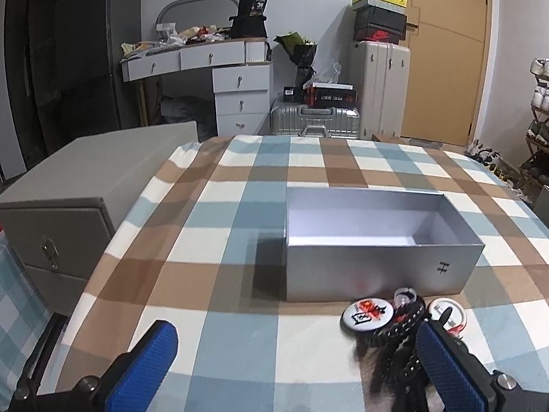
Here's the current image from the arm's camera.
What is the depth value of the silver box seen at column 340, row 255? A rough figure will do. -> roughly 21 centimeters
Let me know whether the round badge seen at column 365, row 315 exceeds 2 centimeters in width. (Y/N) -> Y
